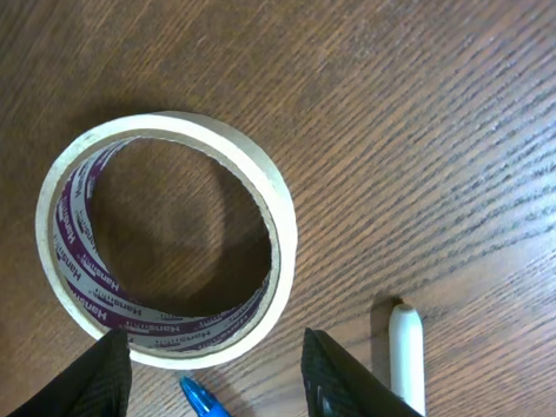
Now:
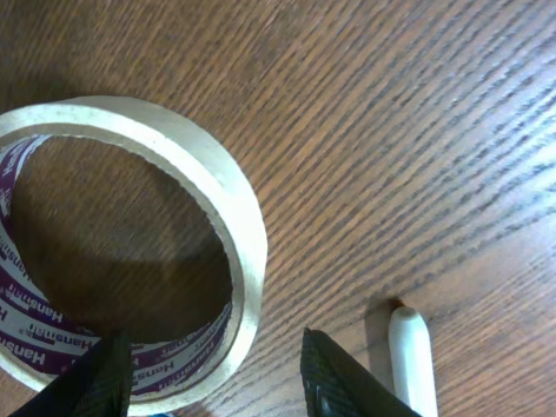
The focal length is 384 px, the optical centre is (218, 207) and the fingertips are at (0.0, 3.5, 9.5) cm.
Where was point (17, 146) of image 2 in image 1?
[116, 143]
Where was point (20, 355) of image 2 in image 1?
[89, 309]
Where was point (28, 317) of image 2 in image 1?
[95, 282]
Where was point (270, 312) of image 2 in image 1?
[293, 299]
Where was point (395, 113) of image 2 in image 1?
[408, 148]
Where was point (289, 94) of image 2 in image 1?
[328, 125]
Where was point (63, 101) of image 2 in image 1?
[160, 113]
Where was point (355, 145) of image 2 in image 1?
[375, 169]
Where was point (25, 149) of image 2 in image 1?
[117, 146]
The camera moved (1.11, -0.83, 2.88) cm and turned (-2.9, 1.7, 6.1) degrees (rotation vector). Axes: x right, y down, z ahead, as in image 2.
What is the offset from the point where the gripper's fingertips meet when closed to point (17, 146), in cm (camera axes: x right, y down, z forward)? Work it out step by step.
Match in image 1: (116, 143)
Lens distortion: small
Corrected for the turn = (116, 143) rotated by (2.9, -1.7, -6.1) degrees = (95, 134)
Shift in x = 95 − 17 = 78 px
Pixels from centre = 95 − 218 = -123 px
Depth = (focal length × move right − pixels from centre × move ahead) ÷ shift = (384 × 1.11 − (-123) × 2.88) ÷ 78 = (426.24 − (-354.24)) ÷ 78 = 780.48 ÷ 78 = 10.0 cm
Right of the camera = (x − centre x) × depth ÷ focal length = (17 − 218) × 10.0 ÷ 384 = -5.2 cm
Down from the camera = (y − centre y) × depth ÷ focal length = (146 − 207) × 10.0 ÷ 384 = -1.6 cm
Offset = (right, down, depth) − fingertips = (-5.2, -1.6, 10.0) − (0.0, 3.5, 9.5) = (-5.2, -5.1, 0.5) cm
Between the fingers? no
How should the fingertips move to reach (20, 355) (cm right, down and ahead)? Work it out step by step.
Match in image 1: (89, 309)
Lens distortion: small
Corrected for the turn = (89, 309) rotated by (2.9, -1.7, -6.1) degrees = (89, 303)
Shift in x = 89 − 20 = 69 px
Pixels from centre = 89 − 218 = -129 px
Depth = (focal length × move right − pixels from centre × move ahead) ÷ shift = (384 × 1.11 − (-129) × 2.88) ÷ 69 = (426.24 − (-371.52)) ÷ 69 = 797.76 ÷ 69 = 11.6 cm
Right of the camera = (x − centre x) × depth ÷ focal length = (20 − 218) × 11.6 ÷ 384 = -6.0 cm
Down from the camera = (y − centre y) × depth ÷ focal length = (355 − 207) × 11.6 ÷ 384 = 4.5 cm
Offset = (right, down, depth) − fingertips = (-6.0, 4.5, 11.6) − (0.0, 3.5, 9.5) = (-6.0, 1.0, 2.1) cm
Between the fingers? no
